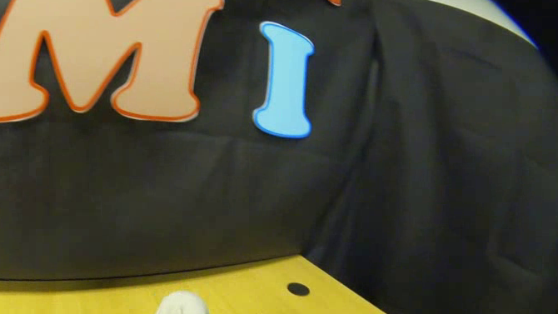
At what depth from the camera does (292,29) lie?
53.7 cm

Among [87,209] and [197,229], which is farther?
[197,229]

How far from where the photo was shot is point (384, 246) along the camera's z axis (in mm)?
808

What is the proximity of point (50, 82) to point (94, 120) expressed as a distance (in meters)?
0.09

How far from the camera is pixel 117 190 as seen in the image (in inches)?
12.45

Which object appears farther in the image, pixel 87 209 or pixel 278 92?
pixel 278 92

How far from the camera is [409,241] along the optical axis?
30.09 inches

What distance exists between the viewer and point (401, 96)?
852mm

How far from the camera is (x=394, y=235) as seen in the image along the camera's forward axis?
0.80 m

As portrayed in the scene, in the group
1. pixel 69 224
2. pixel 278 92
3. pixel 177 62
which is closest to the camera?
pixel 69 224

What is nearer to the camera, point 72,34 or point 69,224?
point 72,34

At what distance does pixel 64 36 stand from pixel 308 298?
674 millimetres

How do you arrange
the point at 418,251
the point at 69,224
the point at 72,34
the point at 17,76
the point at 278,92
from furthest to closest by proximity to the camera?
the point at 418,251, the point at 278,92, the point at 69,224, the point at 72,34, the point at 17,76

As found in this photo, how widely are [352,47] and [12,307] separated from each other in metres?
1.07

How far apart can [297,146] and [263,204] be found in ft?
0.55

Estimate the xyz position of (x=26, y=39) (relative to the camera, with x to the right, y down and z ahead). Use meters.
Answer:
(-0.260, -0.188, 0.179)

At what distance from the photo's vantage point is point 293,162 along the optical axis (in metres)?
0.60

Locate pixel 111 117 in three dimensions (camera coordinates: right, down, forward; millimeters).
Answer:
(-206, -68, 291)

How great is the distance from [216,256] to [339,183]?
0.46 meters

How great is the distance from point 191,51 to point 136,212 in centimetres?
29.5

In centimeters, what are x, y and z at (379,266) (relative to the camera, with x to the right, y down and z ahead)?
(36.9, 38.6, 80.1)

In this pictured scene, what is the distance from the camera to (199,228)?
0.44 m

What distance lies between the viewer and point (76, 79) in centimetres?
24.4
